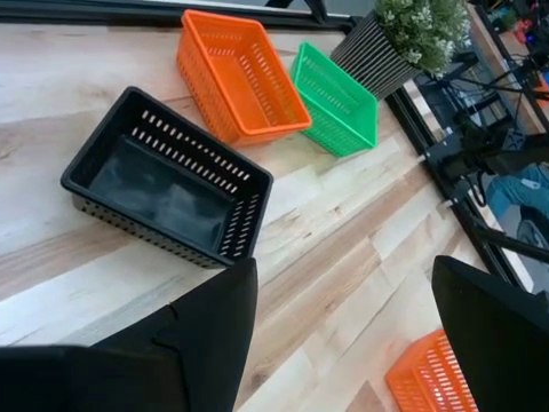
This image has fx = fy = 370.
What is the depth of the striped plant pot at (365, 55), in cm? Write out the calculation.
True size ≈ 12.7 cm
Edge pixels: (350, 32), (394, 89)
Size in the image = √((394 − 350)² + (89 − 32)²) = 72 px
Distance from the camera = focal length × true size / size in the image = 370 × 12.7 / 72 = 65.3 cm
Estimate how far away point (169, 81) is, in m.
0.426
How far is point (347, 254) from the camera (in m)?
0.509
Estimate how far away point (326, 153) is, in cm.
56.9
